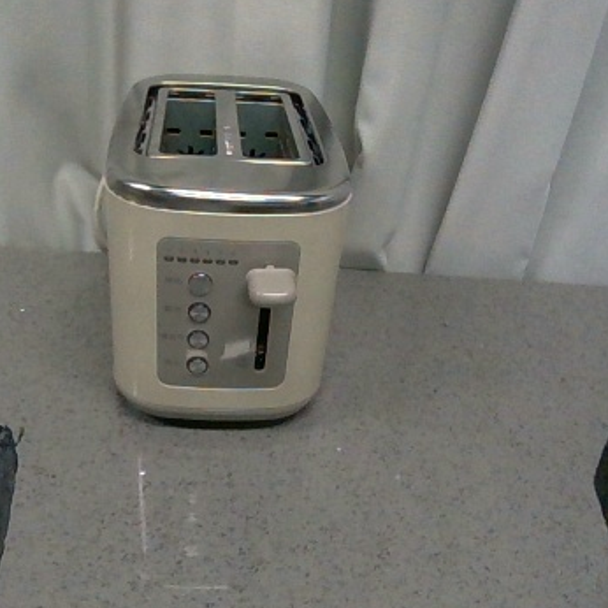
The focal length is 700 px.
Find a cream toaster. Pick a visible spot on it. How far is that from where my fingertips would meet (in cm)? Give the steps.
Where the fingertips would meet: at (305, 450), depth ≈ 10.2 cm
Cream toaster: at (225, 190), depth ≈ 39.8 cm
Forward = object depth − fingertip depth = 39.8 − 10.2 = 29.6 cm
Right of the fingertips ≈ -1.5 cm
Down from the fingertips ≈ -9.3 cm
Straight-line distance = √(forward² + right² + down²) = √(29.6² + (-1.5)² + (-9.3)²) = 31.1 cm
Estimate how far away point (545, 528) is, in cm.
44.4
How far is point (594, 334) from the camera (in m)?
0.64
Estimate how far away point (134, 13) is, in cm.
59.5
